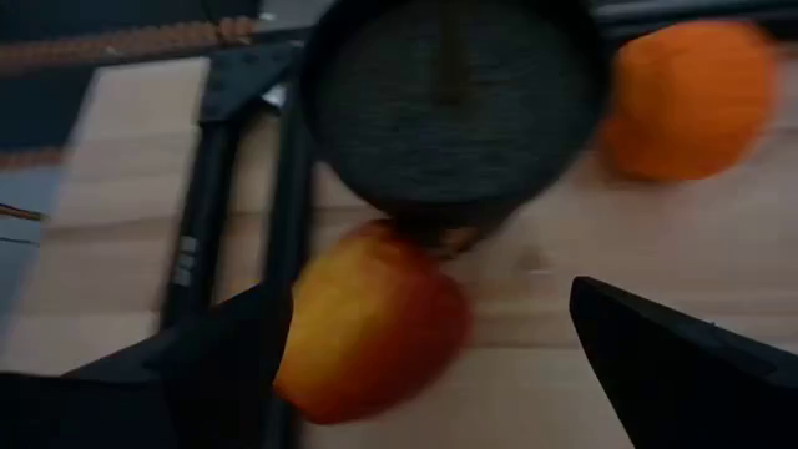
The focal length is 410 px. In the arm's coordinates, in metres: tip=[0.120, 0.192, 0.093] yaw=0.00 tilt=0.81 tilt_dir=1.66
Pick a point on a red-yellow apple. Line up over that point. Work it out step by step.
Red-yellow apple: at (368, 327)
Going straight down, the gripper lands at: (440, 342)
Error right in the picture: about -0.027 m
Error up in the picture: about 0.003 m
Picture right, in the arm's axes = (cos(yaw), sin(yaw)) = (cos(0.00), sin(0.00)) = (1.000, 0.000)
Picture up, in the arm's axes = (-sin(yaw), cos(yaw)) = (0.000, 1.000)
Move = error right * picture right + error up * picture up = -0.027 * (1.000, 0.000) + 0.003 * (0.000, 1.000) = (-0.027, 0.003) m
New position = tip + move = (0.120, 0.192) + (-0.027, 0.003) = (0.093, 0.195) m
Length of the move = sqrt((-0.027)^2 + 0.003^2) = 0.027 m
Already lined up (within 0.02 m)? 0.027 >= 0.02, so no
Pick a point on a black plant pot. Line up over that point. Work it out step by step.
Black plant pot: at (449, 106)
Going straight down, the gripper lands at: (440, 342)
Error right in the picture: about 0.007 m
Error up in the picture: about 0.083 m
Picture right, in the arm's axes = (cos(yaw), sin(yaw)) = (cos(0.00), sin(0.00)) = (1.000, 0.000)
Picture up, in the arm's axes = (-sin(yaw), cos(yaw)) = (0.000, 1.000)
Move = error right * picture right + error up * picture up = 0.007 * (1.000, 0.000) + 0.083 * (0.000, 1.000) = (0.007, 0.083) m
New position = tip + move = (0.120, 0.192) + (0.007, 0.083) = (0.127, 0.275) m
Length of the move = sqrt(0.007^2 + 0.083^2) = 0.083 m
Already lined up (within 0.02 m)? 0.083 >= 0.02, so no
